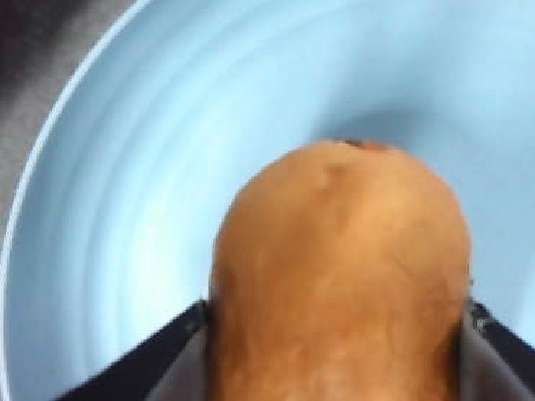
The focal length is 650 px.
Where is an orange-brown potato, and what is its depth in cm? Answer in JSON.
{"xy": [341, 279], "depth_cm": 10.7}
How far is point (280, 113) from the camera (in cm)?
15.9
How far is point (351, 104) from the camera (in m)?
0.159
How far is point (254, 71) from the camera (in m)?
0.155
